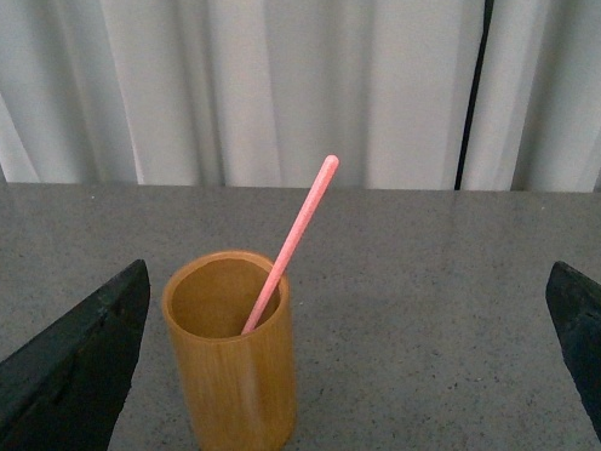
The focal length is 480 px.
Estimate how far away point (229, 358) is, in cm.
28.1
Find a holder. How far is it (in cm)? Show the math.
Location: (229, 378)
Endpoints: (175, 355), (292, 347)
Size in pixels = sqrt((292 - 175)^2 + (355 - 347)^2) = 117 px
True size: about 7.4 cm
Distance from the camera = focal length * true size / size in pixels = 480 * 7.4 / 117 = 30.4 cm
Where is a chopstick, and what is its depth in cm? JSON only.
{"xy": [292, 233], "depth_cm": 30.8}
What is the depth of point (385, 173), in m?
0.655
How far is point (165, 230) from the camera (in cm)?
58.4
